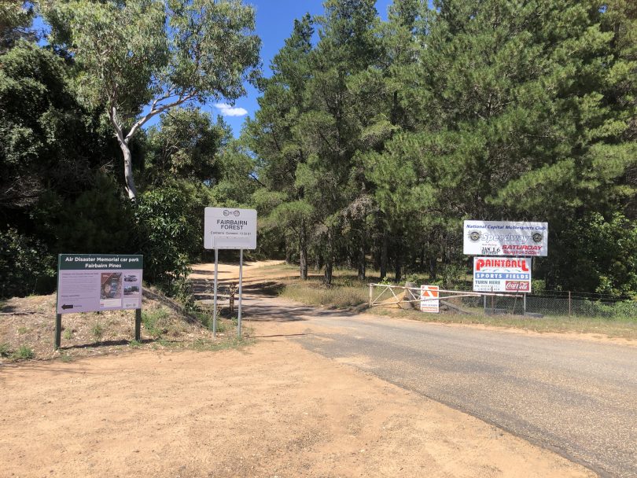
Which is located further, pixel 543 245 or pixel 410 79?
pixel 410 79

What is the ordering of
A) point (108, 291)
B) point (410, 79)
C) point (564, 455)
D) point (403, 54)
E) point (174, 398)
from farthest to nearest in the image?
point (403, 54)
point (410, 79)
point (108, 291)
point (174, 398)
point (564, 455)

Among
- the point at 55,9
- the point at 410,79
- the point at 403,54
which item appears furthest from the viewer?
the point at 403,54

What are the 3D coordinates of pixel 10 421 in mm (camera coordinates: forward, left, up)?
(4906, 3387, -2012)

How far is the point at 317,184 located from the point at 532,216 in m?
11.5

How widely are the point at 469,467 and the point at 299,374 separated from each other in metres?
3.65

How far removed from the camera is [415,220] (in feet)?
71.3

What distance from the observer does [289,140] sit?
28.8 metres

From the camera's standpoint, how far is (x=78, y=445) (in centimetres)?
432

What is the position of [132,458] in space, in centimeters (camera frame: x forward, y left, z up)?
(407, 170, -201)

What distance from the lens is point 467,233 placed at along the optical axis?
16.5 meters

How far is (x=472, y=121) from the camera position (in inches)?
759

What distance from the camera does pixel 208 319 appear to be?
1312 centimetres

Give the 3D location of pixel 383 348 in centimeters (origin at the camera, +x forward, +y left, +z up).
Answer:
(970, -141, -239)

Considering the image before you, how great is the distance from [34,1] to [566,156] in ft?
70.0

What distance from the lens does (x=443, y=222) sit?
19031mm

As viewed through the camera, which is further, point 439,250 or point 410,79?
point 439,250

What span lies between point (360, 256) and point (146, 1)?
23613 mm

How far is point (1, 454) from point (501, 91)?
18.5 metres

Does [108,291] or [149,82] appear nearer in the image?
[108,291]

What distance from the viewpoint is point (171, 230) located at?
47.7 feet

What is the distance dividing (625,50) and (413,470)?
23.3 meters

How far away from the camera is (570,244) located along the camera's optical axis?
71.2ft
